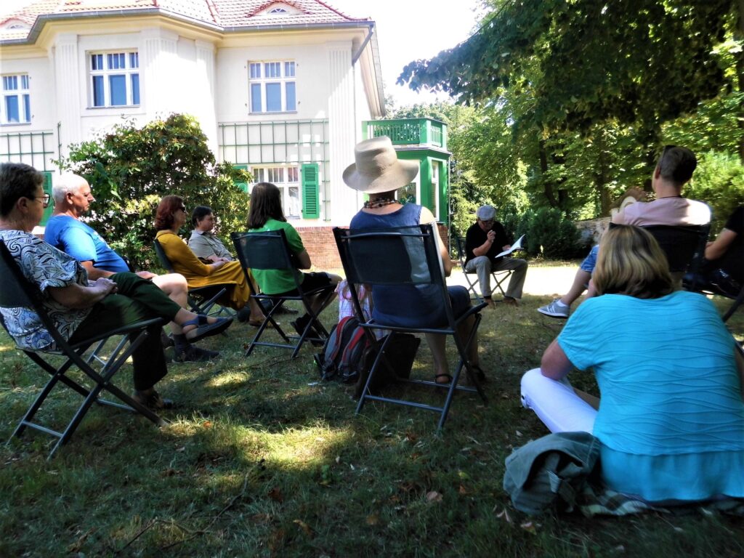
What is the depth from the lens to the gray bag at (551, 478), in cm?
209.8
